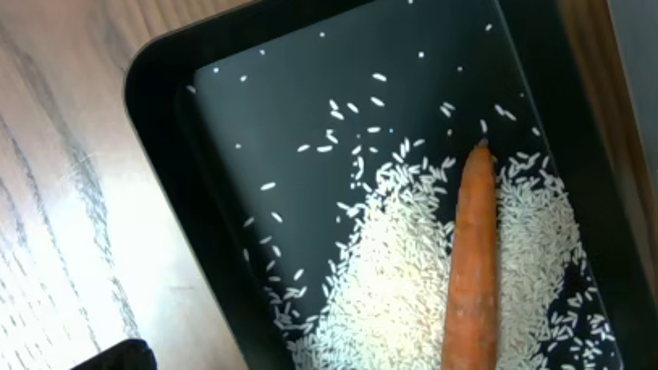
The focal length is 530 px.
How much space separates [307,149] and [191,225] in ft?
0.214

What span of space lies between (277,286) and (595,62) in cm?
20.4

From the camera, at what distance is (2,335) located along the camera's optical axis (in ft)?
0.915

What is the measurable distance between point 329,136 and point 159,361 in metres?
0.144

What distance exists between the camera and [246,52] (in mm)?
259

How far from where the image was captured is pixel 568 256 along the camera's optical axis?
0.890 ft

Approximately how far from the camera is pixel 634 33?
0.257m

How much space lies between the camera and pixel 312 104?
262 millimetres

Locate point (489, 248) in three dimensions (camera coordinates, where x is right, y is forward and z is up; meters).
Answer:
(0.079, 0.251, -0.031)

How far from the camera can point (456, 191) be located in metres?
0.266

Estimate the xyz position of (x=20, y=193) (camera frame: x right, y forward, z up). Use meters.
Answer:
(-0.145, 0.270, -0.004)

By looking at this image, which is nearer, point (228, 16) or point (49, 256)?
point (228, 16)

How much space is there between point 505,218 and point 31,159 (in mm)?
234

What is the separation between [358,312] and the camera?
0.899ft

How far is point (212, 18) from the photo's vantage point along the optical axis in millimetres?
219

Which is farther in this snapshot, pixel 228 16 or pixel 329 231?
pixel 329 231

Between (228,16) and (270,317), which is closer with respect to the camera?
(228,16)

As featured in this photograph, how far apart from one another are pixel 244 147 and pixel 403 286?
107mm

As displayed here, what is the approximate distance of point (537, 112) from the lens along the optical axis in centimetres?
26.2

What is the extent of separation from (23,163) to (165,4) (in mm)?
102

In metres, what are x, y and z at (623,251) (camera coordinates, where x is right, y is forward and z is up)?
(0.147, 0.246, -0.033)
